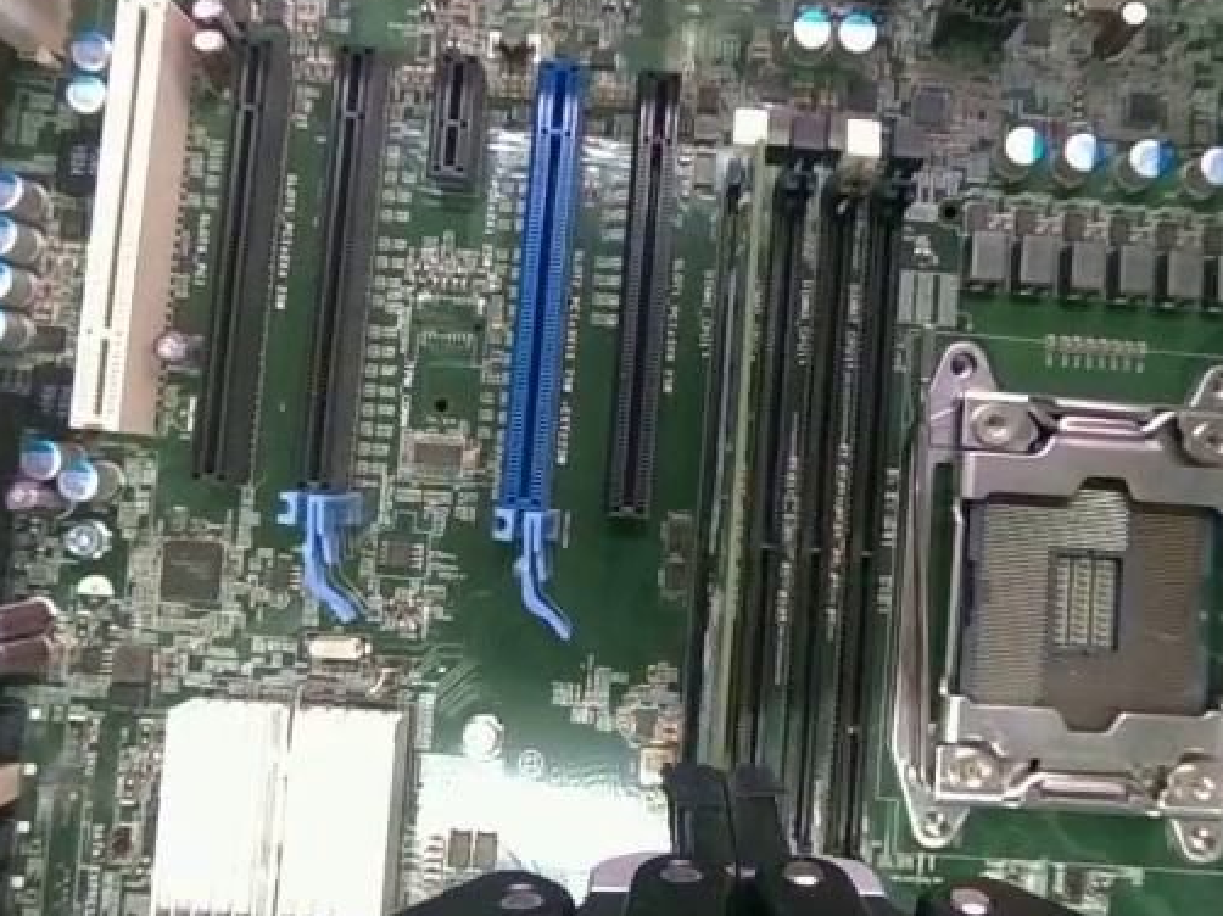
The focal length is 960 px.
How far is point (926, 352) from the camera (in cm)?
19.5
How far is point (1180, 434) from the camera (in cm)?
19.6
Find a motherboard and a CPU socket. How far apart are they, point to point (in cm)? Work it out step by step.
Motherboard: at (814, 315), depth ≈ 19.8 cm
CPU socket: at (1092, 661), depth ≈ 19.5 cm
Gap in the image plane ≈ 9.1 cm
Depth gap = 19.8 - 19.5 = 0.3 cm
Straight-line distance = √(gap in the image plane² + depth gap²) = √(9.1² + 0.3²) = 9.1 cm
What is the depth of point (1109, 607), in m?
0.20
